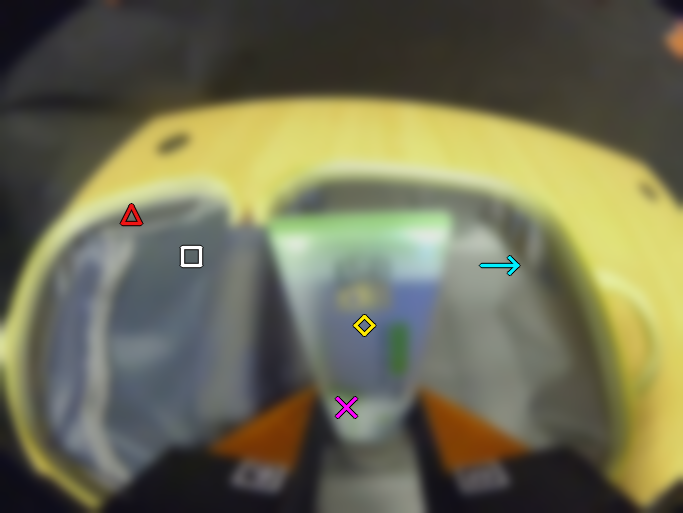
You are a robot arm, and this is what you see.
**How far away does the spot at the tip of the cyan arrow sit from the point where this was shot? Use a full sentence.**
Along the camera's viewing axis, the spot at the tip of the cyan arrow is 213 mm out.

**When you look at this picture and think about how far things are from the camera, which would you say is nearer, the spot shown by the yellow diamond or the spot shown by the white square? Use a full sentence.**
Measured from the camera, the closer of the spot shown by the yellow diamond and the spot shown by the white square is the spot shown by the yellow diamond.

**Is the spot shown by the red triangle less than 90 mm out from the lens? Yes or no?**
no

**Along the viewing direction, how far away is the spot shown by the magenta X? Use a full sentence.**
The camera is separated from the spot shown by the magenta X by 98 mm.

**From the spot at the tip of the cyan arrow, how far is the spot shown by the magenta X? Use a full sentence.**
The distance from the spot at the tip of the cyan arrow to the spot shown by the magenta X is 195 mm.

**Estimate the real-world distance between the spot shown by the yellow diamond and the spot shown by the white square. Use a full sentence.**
distance from the spot shown by the yellow diamond to the spot shown by the white square is roughly 171 mm

